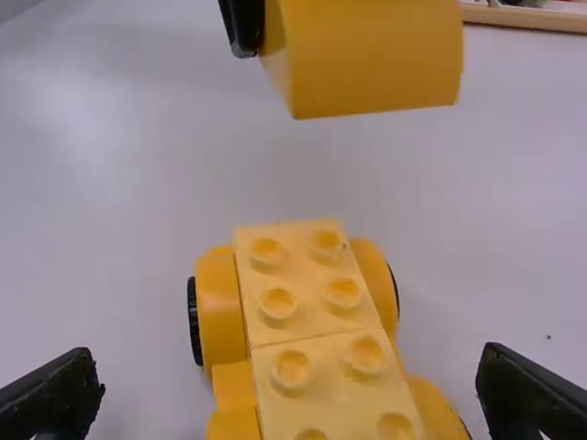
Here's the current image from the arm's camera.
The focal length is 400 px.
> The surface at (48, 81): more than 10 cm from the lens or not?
Yep.
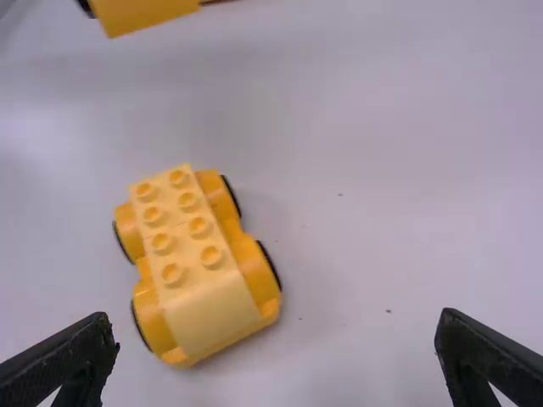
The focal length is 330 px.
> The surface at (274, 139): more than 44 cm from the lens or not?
Nope.
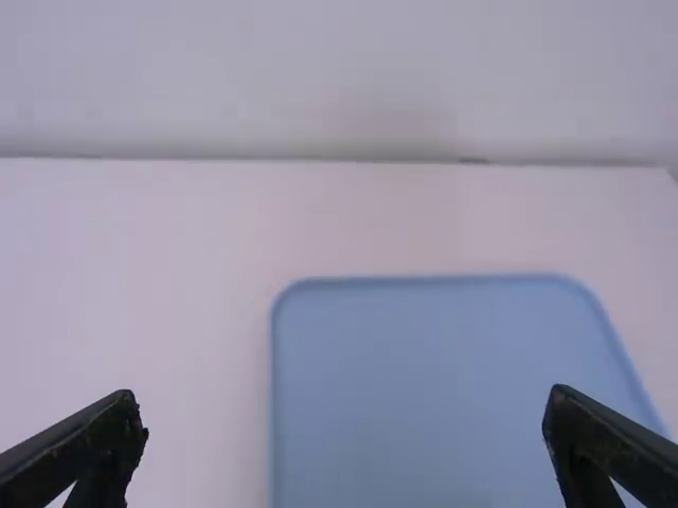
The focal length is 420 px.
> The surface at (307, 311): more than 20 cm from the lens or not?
Yep.
